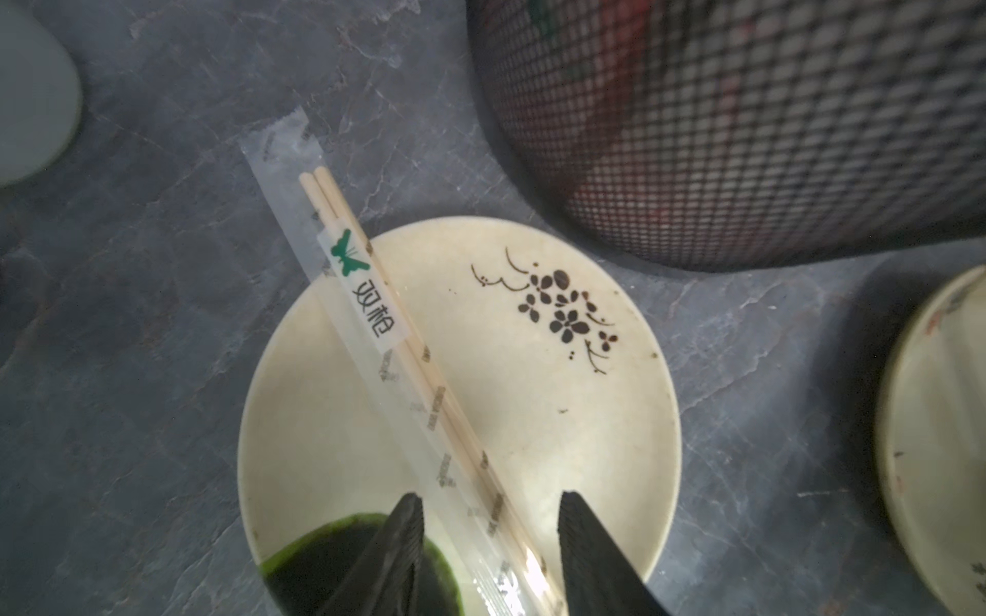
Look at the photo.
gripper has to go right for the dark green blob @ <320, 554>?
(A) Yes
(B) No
(B)
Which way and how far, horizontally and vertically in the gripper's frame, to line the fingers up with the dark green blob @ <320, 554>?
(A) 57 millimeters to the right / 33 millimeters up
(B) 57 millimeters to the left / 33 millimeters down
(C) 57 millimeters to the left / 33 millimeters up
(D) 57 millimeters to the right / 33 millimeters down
(B)
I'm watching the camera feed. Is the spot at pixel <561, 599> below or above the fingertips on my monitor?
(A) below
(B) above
(A)
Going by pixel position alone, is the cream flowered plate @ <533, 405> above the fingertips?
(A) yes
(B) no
(A)
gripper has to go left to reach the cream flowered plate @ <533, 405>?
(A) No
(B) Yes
(A)
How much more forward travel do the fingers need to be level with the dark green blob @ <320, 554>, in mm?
7 millimeters
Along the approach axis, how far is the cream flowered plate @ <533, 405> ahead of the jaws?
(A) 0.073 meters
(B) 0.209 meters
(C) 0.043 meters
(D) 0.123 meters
(C)
